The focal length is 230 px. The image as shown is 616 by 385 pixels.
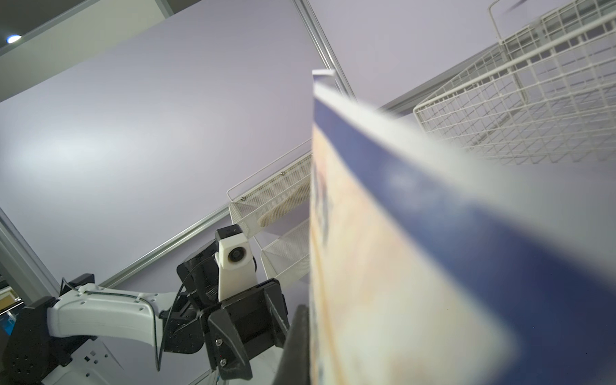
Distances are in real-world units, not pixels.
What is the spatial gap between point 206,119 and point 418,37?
0.588 meters

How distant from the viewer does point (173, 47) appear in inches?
26.20

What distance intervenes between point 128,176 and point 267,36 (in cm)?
57.2

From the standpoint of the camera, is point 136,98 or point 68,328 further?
point 136,98

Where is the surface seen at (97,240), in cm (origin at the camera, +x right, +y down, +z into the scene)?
(-61.0, 13.0, 67.1)

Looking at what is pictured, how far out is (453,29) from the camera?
1.161ft

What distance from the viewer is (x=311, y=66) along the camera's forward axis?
2.409 ft

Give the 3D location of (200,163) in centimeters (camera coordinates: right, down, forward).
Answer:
(-32.9, -8.4, 70.2)

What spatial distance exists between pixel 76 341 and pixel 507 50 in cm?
75.9

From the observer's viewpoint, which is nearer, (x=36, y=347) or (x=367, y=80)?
(x=36, y=347)

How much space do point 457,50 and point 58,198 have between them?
39.68 inches

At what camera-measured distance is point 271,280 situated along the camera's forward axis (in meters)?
0.316

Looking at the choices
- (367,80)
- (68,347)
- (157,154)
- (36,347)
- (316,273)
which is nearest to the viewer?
(316,273)

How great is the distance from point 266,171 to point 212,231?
240 millimetres

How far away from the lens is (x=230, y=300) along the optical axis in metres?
0.281

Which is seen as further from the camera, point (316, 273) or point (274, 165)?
point (274, 165)

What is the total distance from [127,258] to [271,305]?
25.24 inches

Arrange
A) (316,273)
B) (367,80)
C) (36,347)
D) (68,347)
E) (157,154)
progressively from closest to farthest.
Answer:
(316,273)
(36,347)
(68,347)
(367,80)
(157,154)

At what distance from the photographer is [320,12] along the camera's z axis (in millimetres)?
672

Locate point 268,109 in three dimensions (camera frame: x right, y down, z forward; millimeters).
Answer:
(-126, -247, 723)

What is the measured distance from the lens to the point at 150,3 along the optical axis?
79.6 cm

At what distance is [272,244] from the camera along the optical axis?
732 millimetres

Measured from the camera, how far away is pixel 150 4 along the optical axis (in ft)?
2.614
